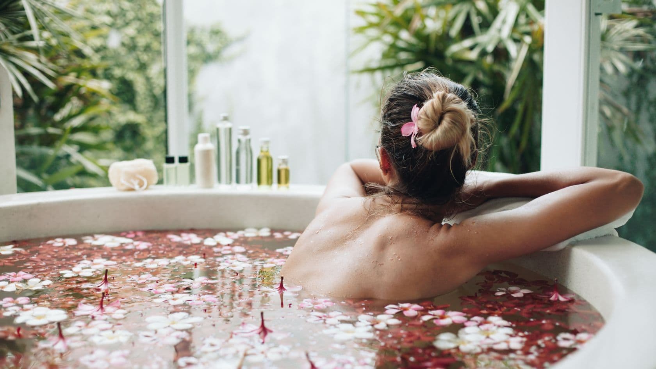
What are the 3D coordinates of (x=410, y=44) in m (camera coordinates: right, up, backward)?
(0.56, 0.96, -4.11)

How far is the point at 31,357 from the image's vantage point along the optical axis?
1.18 m

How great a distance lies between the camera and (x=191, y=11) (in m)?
4.96

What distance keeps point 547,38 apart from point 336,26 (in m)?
3.02

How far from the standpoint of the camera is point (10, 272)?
171cm

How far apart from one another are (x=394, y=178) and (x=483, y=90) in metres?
2.70

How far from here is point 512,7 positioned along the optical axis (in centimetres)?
368

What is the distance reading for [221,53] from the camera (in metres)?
5.08

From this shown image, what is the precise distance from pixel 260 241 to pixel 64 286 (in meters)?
0.70

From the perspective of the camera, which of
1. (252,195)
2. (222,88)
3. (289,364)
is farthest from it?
(222,88)

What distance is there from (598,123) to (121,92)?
3.85 m

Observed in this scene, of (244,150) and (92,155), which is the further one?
(92,155)

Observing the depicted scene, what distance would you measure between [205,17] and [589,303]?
4258mm

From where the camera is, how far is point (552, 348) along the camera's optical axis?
3.86 feet

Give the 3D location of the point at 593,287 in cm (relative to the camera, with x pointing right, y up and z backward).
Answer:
(61, -24, -138)

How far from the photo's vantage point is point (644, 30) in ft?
5.96

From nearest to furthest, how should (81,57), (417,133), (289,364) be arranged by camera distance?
(289,364)
(417,133)
(81,57)

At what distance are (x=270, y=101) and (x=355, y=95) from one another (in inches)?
33.5

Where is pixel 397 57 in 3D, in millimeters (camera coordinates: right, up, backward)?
(484, 890, -4203)

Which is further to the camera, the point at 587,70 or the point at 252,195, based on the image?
the point at 252,195

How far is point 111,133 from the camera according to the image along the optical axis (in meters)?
4.76

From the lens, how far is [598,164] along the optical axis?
196 centimetres
